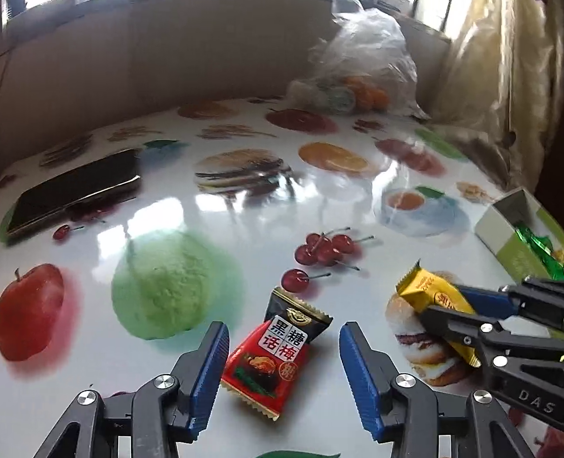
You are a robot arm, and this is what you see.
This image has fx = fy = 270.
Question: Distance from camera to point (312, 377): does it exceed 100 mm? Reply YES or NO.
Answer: YES

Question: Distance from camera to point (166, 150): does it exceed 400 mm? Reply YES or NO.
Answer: NO

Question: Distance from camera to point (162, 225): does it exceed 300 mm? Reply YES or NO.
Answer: NO

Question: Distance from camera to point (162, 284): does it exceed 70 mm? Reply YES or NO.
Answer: YES

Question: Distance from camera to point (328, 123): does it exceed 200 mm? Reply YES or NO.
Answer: YES

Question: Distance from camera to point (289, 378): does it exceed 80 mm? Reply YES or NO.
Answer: YES

